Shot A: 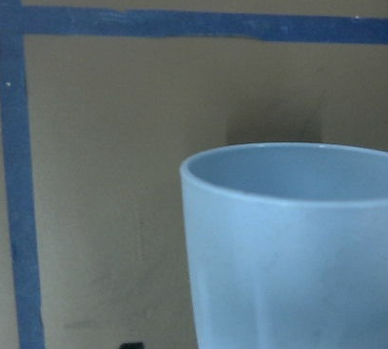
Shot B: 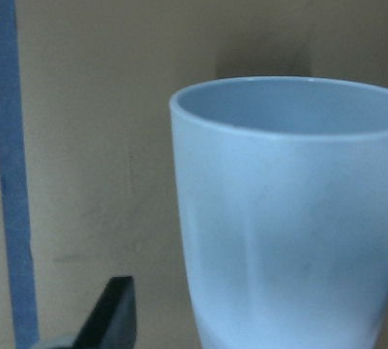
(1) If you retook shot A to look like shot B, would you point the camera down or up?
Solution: down
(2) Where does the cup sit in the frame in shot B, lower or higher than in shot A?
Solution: higher
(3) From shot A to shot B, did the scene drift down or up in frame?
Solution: up
